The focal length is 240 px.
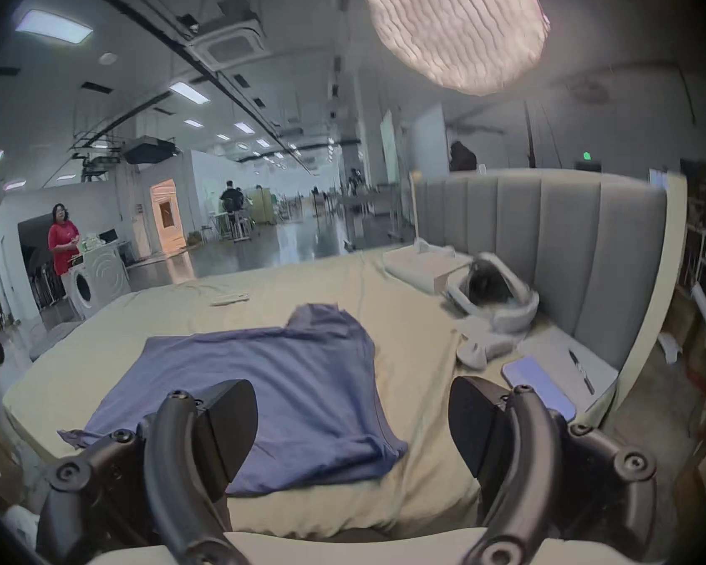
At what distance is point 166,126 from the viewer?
15.531 feet

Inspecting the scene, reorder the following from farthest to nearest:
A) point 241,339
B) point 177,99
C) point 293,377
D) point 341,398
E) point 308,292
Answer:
point 177,99
point 308,292
point 241,339
point 293,377
point 341,398

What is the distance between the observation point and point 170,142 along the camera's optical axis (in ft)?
16.439

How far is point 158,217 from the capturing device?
222.65 inches

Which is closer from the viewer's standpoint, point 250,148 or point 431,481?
point 431,481

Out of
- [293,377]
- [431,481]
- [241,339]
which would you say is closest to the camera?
[431,481]

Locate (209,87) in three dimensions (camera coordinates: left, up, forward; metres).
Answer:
(3.312, 4.503, 3.597)

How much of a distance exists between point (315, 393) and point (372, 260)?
0.780 m

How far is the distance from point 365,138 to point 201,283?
578.9 cm

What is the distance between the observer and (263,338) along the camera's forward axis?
1.881 feet

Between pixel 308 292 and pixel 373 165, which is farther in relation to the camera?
pixel 373 165

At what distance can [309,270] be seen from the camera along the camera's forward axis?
1066 mm

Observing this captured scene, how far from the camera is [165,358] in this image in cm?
48.7

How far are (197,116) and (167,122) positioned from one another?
1055 mm

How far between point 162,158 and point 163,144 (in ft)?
1.820

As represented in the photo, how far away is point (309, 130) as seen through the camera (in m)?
6.510

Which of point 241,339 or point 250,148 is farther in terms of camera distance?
point 250,148

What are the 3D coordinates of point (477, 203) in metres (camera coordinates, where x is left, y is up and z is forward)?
(-0.408, 0.257, 0.685)

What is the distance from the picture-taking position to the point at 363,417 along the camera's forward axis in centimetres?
32.3

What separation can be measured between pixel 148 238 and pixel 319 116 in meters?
6.758

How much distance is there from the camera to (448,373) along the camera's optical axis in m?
0.401

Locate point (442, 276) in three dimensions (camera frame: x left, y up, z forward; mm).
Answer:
(-275, 19, 702)

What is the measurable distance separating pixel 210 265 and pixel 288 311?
150.89 inches
